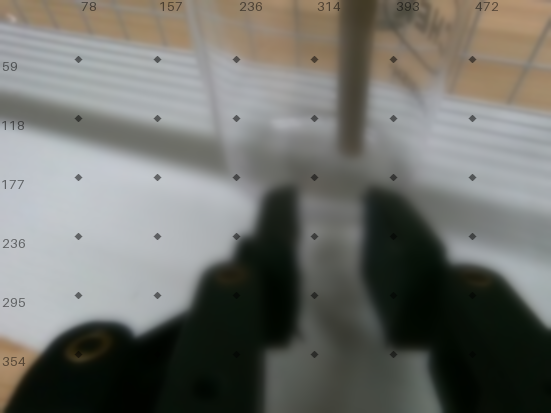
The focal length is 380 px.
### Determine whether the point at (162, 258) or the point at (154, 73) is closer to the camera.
the point at (162, 258)

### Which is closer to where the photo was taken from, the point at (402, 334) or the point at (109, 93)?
the point at (402, 334)

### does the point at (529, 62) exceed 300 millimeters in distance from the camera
no

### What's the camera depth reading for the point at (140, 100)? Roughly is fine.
176 millimeters

